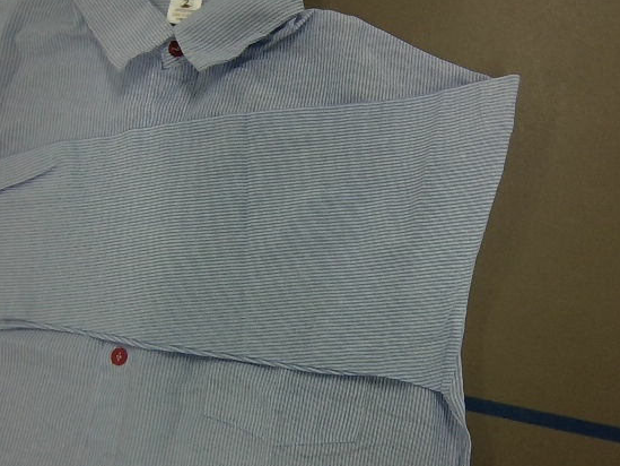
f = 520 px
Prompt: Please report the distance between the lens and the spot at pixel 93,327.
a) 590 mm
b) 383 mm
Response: b

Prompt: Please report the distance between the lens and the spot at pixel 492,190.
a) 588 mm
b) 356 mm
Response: b

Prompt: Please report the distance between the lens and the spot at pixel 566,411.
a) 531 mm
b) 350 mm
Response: b

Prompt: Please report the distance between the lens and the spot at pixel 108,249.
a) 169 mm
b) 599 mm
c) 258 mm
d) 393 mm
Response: d

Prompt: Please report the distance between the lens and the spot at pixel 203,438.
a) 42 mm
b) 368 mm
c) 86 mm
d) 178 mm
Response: b

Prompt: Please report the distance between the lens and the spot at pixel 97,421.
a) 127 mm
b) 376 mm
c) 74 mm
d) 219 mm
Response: b

